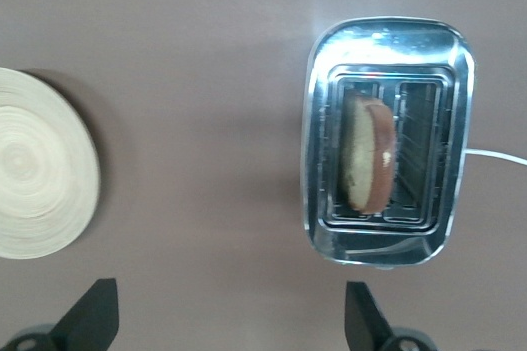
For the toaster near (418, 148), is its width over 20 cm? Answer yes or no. No
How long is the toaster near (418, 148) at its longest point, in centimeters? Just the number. 24.8
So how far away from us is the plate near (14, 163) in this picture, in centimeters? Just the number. 61.8
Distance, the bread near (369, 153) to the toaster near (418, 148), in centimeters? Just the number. 9.8
